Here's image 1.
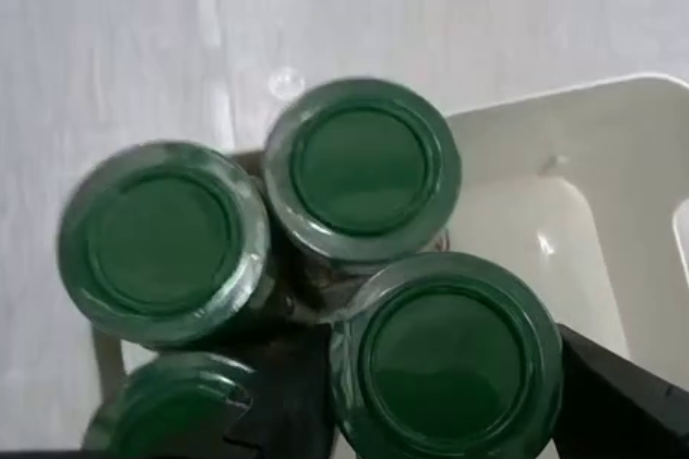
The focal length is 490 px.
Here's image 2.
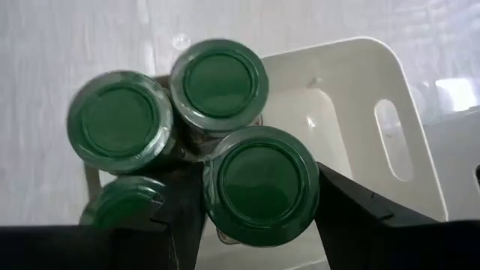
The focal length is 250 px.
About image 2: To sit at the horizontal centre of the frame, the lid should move right.
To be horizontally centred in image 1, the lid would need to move right.
